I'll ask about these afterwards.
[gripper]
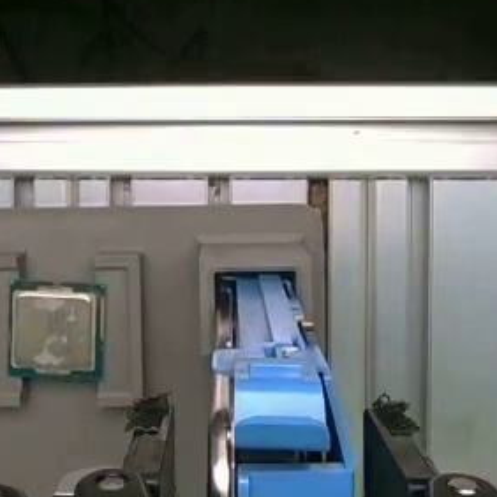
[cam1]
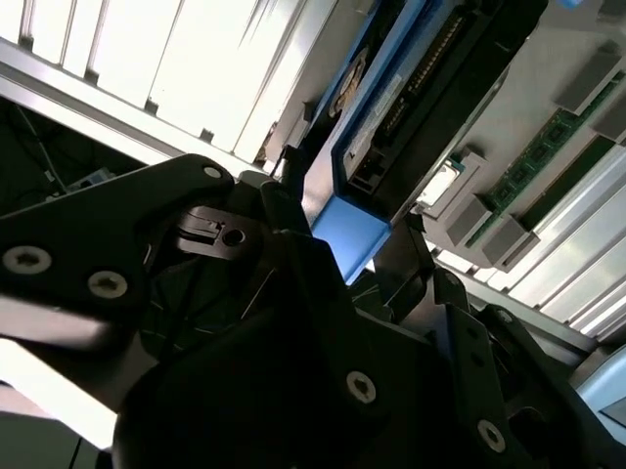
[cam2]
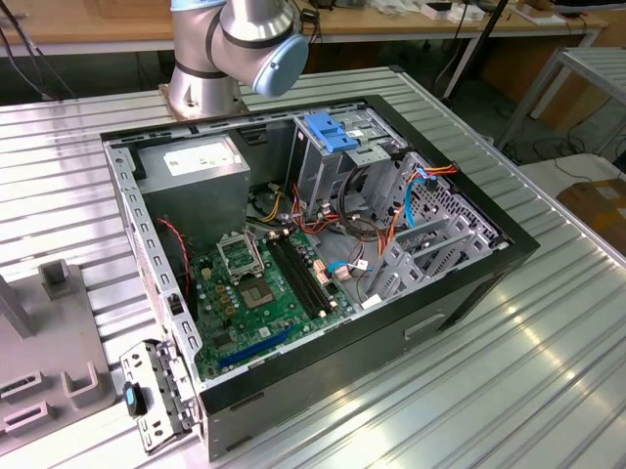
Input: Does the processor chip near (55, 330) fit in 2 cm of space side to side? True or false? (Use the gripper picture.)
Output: False
